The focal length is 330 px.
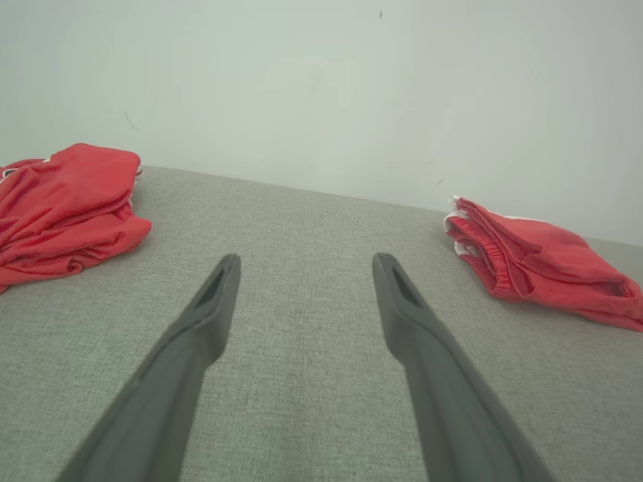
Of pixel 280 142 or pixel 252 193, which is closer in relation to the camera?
pixel 252 193

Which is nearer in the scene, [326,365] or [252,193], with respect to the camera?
[326,365]

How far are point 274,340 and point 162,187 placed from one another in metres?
0.274

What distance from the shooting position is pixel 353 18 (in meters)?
0.515

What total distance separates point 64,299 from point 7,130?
1.919ft

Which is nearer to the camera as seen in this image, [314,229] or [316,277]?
[316,277]

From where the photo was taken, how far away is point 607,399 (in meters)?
0.227

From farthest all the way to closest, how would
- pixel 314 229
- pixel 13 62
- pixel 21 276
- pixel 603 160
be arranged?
pixel 603 160, pixel 13 62, pixel 314 229, pixel 21 276

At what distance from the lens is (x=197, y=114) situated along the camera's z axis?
0.565m

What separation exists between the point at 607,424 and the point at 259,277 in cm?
26.4

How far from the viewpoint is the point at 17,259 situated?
0.214 m

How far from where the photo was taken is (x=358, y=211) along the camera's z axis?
0.418 meters

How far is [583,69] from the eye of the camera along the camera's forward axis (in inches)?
22.07

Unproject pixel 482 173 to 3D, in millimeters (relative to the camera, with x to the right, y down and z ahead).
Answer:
(305, -129, 636)

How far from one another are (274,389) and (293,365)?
20 millimetres

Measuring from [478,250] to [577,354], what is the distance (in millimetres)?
119

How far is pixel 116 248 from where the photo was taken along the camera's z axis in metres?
0.244

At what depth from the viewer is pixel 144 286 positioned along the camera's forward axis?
237 mm

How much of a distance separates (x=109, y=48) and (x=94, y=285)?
19.06 inches

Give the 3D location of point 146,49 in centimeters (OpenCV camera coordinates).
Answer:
(-28.5, -31.4, 51.7)

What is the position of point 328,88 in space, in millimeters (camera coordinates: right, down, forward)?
(12, -258, 559)

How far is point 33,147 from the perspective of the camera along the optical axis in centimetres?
57.6

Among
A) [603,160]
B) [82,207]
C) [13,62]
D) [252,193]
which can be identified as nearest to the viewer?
[82,207]
